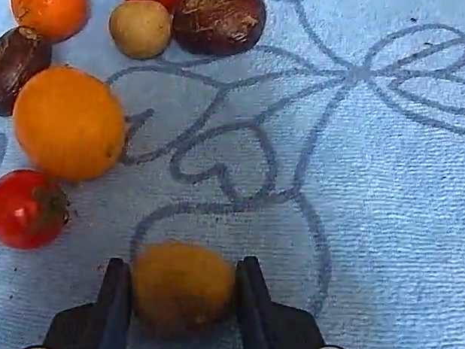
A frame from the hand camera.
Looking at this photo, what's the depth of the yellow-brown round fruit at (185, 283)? 0.109 metres.
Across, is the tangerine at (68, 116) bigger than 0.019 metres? Yes.
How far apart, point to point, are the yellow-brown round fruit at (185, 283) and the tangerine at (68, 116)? 0.068 metres.
